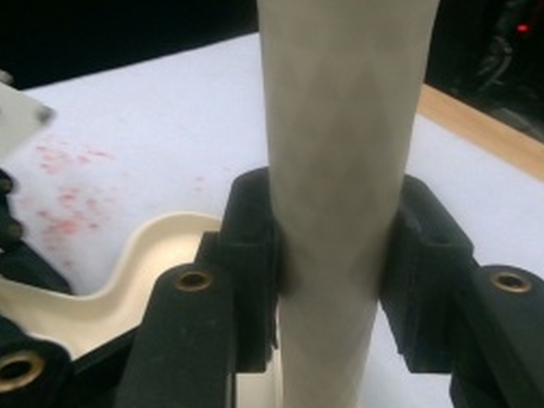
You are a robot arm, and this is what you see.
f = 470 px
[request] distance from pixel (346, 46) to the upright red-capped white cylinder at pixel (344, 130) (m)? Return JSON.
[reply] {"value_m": 0.012}
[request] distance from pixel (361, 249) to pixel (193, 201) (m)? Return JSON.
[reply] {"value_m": 0.258}
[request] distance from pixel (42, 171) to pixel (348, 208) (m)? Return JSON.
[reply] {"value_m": 0.320}
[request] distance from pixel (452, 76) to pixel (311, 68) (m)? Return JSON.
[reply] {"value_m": 1.718}
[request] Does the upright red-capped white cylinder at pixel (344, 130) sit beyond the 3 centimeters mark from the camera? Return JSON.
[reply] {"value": true}
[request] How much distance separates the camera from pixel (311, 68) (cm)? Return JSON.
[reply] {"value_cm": 6.3}
